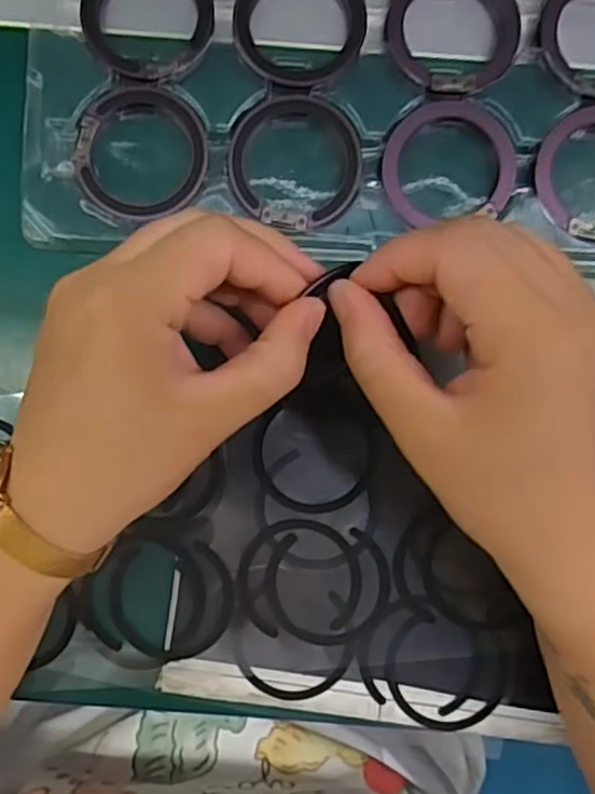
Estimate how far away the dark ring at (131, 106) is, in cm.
30.4
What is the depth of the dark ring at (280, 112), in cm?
30.4
